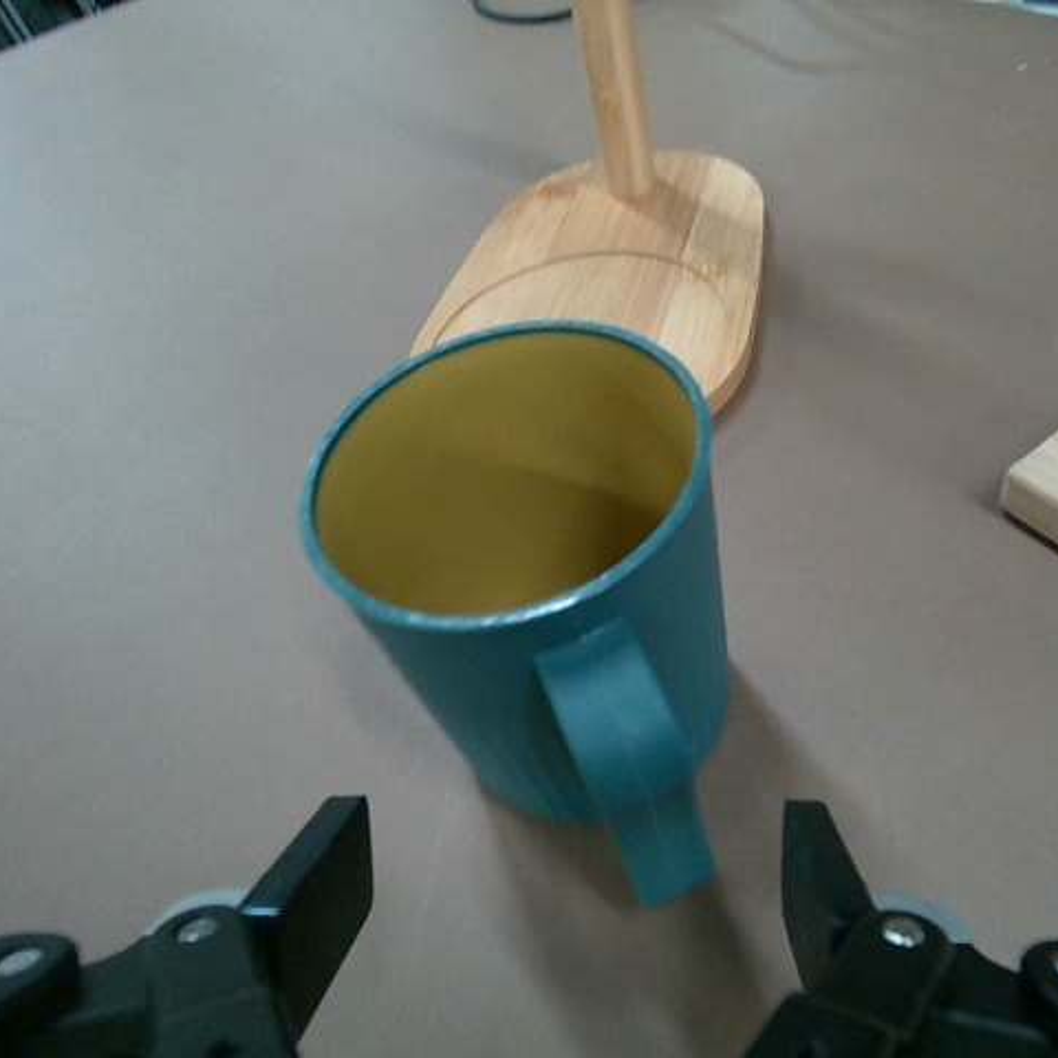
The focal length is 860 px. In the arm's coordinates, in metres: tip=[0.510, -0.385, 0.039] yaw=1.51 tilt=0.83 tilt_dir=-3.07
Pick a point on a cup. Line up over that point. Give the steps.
Cup: at (505, 512)
Spot straight below the gripper: (617, 934)
Gap right in the picture: about -0.020 m
Gap up in the picture: about 0.092 m
Picture right, in the arm's axes = (cos(yaw), sin(yaw)) = (cos(1.51), sin(1.51)) = (0.061, 0.998)
Picture up, in the arm's axes = (-sin(yaw), cos(yaw)) = (-0.998, 0.061)
Move = gap right * picture right + gap up * picture up = -0.020 * (0.061, 0.998) + 0.092 * (-0.998, 0.061) = (-0.093, -0.014) m
Target = tip + move = (0.510, -0.385) + (-0.093, -0.014) = (0.417, -0.399) m
Distance to move = sqrt((-0.093)^2 + (-0.014)^2) = 0.094 m
Lined up before the move (within 0.02 m)? 0.094 >= 0.02, so no
